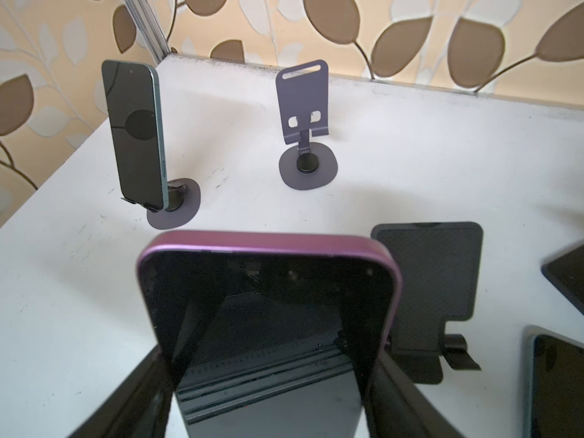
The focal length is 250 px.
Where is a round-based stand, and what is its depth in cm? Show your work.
Position in the image: (299, 180)
Opposite edges: (280, 172), (336, 160)
Apparent size = √((336 − 280)² + (172 − 160)²) = 57 px
Real size ≈ 8.2 cm
Distance from the camera = focal length × real size / apparent size = 250 × 8.2 / 57 = 36.0 cm
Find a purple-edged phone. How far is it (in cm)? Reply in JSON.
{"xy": [272, 311], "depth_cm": 7.0}
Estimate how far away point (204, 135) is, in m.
0.43
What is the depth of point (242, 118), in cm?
43.6
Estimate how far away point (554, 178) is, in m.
0.29
